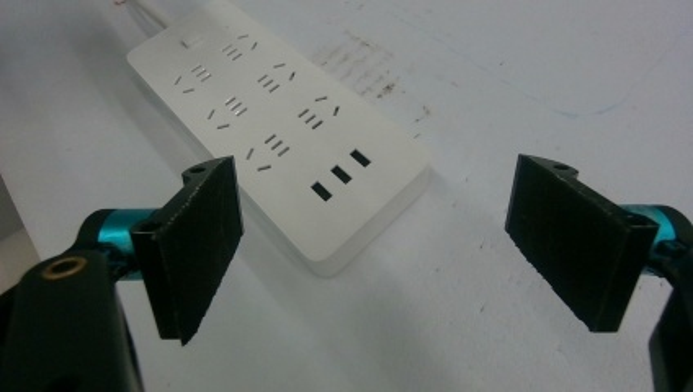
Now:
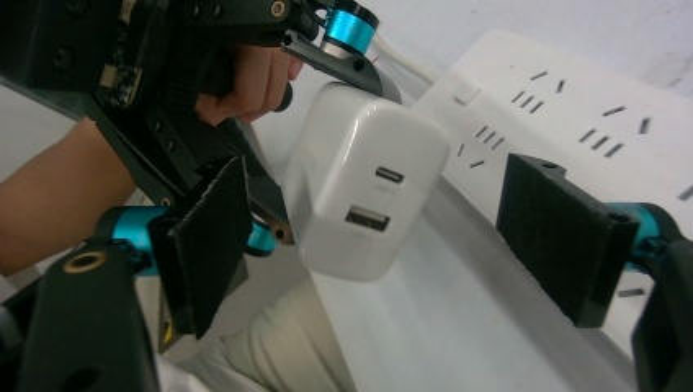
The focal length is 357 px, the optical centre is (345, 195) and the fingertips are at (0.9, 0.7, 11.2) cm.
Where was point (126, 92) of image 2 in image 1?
out of view
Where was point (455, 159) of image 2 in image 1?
[172, 86]
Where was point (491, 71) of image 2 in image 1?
[211, 27]
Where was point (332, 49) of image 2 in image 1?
out of view
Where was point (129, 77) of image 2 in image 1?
out of view
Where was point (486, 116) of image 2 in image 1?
[202, 58]
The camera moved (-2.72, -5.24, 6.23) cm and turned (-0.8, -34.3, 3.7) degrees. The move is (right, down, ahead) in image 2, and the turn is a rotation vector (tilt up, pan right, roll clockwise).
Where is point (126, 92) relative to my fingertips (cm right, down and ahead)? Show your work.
Same point in image 1: out of view, so can't triangulate
Estimated depth ≈ 14.1 cm
Right of the camera ≈ -8.8 cm
Down from the camera ≈ -4.1 cm
Offset = (right, down, depth) − fingertips = (-8.8, -4.1, 14.1) − (0.9, 0.7, 11.2) = (-9.7, -4.8, 2.9) cm
Between the fingers? no
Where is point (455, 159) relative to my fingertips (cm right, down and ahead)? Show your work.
Same point in image 1: (172, 86)
Lens distortion: small
Corrected for the turn = (172, 86) rotated by (0.8, 34.3, -3.7) degrees = (392, 95)
Shift in y = 95 − 159 = -64 px
Pixels from centre = 95 − 195 = -100 px
Depth = (focal length × move down − pixels from centre × move ahead) ÷ shift = (357 × (-5.24) − (-100) × 6.23) ÷ (-64) = (-1870.68 − (-623)) ÷ (-64) = -1247.68 ÷ (-64) = 19.5 cm
Right of the camera = (x − centre x) × depth ÷ focal length = (455 − 345) × 19.5 ÷ 357 = 6.0 cm
Down from the camera = (y − centre y) × depth ÷ focal length = (159 − 195) × 19.5 ÷ 357 = -2.0 cm
Offset = (right, down, depth) − fingertips = (6.0, -2.0, 19.5) − (0.9, 0.7, 11.2) = (5.1, -2.7, 8.3) cm
Between the fingers? no
